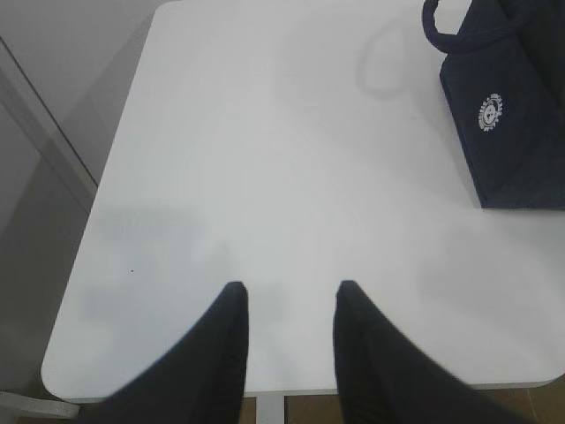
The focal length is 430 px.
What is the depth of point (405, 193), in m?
0.390
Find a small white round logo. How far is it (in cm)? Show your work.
Position in the image: (490, 111)
Opposite edges: (482, 129), (499, 95)
Size in pixels = sqrt((499 - 482)**2 + (129 - 95)**2) = 38 px
Physical size ~ 3.1 cm
Distance from the camera = focal length * physical size / size in pixels = 430 * 3.1 / 38 = 35.1 cm
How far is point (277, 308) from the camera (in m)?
0.331
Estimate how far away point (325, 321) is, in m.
0.323
